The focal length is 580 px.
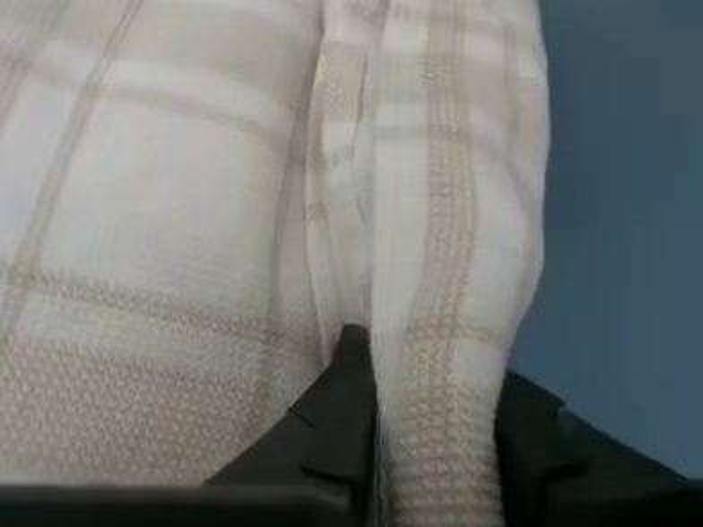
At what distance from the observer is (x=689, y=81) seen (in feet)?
0.638

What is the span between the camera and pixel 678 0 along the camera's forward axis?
0.685 ft

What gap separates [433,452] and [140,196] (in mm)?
71

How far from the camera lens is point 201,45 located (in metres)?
0.125

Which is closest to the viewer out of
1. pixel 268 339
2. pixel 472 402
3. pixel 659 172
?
pixel 472 402

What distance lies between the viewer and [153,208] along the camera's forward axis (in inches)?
4.29

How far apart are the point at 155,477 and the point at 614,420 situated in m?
0.100

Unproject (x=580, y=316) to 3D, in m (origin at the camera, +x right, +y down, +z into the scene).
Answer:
(0.055, 0.013, 0.140)

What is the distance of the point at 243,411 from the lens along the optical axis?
0.102 meters

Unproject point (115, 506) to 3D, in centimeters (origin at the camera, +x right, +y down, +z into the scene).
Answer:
(-1.4, 1.5, 3.5)

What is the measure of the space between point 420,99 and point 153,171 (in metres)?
0.052

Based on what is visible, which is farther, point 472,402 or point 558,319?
point 558,319

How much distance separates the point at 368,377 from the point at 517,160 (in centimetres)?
4.9

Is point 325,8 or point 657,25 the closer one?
point 325,8

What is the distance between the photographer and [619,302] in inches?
5.78

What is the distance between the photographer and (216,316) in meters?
0.106

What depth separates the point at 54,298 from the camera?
98 mm

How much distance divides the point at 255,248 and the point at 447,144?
4.1 centimetres

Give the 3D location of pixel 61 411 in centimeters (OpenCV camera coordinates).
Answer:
(-4.7, 2.4, 9.3)

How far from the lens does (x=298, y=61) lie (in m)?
0.130

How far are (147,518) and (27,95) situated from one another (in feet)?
0.336

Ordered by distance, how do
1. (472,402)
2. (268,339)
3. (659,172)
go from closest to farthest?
(472,402), (268,339), (659,172)

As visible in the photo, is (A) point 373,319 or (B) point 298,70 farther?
(B) point 298,70
